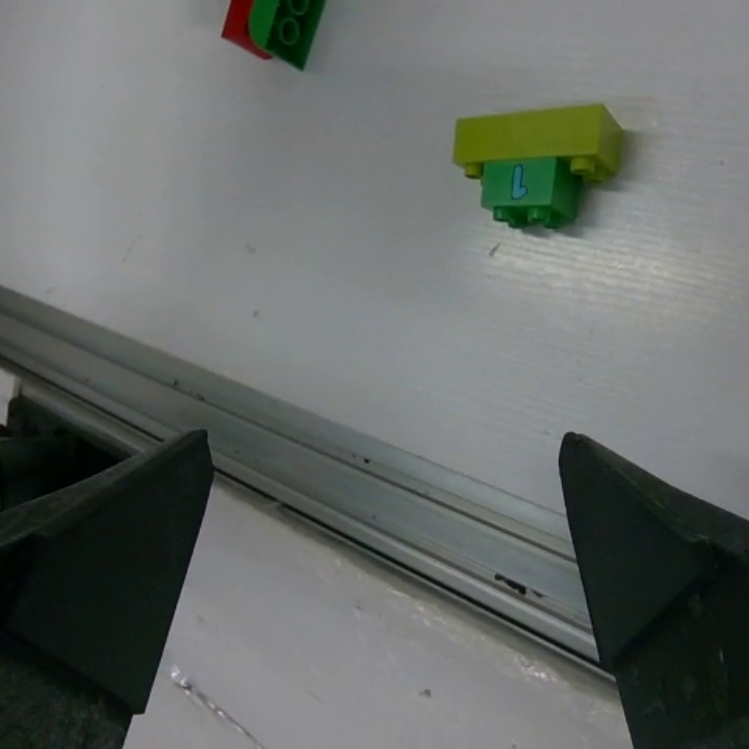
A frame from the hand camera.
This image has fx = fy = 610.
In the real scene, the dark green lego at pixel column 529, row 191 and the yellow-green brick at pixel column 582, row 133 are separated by 0.029 meters, point to point.
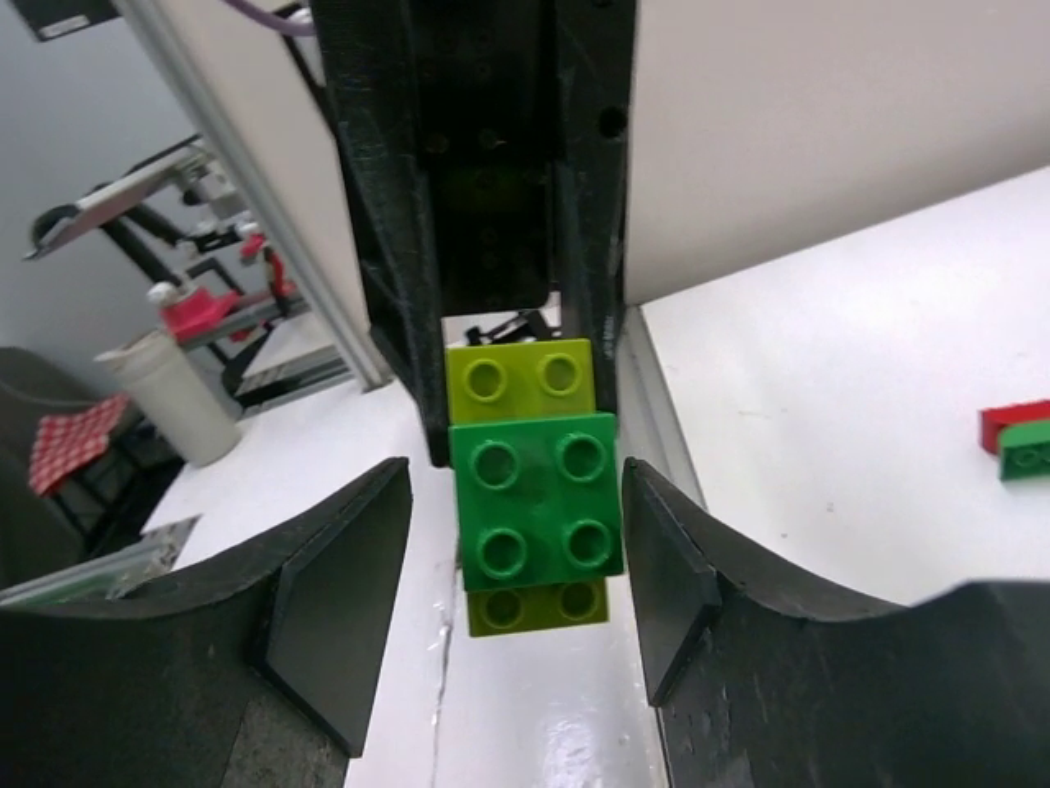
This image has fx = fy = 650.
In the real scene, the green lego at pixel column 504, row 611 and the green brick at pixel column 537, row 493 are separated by 0.030 meters, point to point.
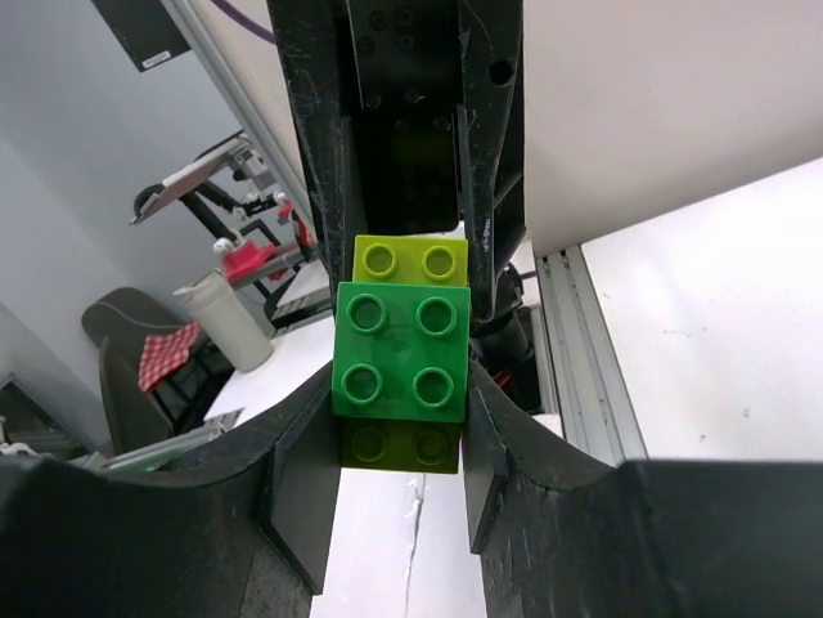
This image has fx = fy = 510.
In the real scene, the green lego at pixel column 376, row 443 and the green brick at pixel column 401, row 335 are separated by 0.029 meters, point to point.
